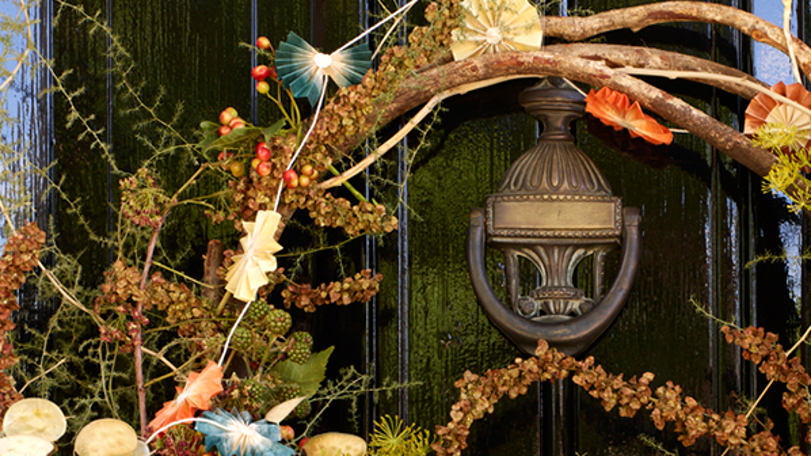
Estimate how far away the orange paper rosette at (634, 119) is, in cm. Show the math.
Endpoints: (585, 96), (673, 135)
True size ≈ 8.9 cm
Size in pixels = √((673 − 585)² + (135 − 96)²) = 96 px
Focal length ≈ 1390 px
Distance = focal length × true size ÷ size in pixels = 1390 × 8.9 ÷ 96 = 128.9 cm
